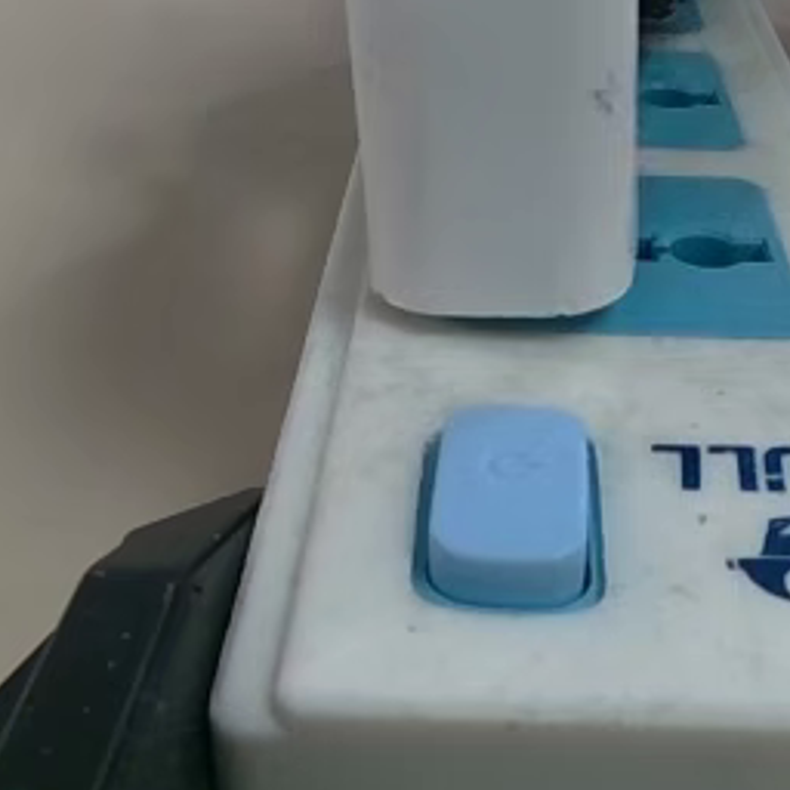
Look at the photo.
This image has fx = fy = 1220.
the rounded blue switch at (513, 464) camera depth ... 8.7 centimetres
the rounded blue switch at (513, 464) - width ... 1.1 centimetres
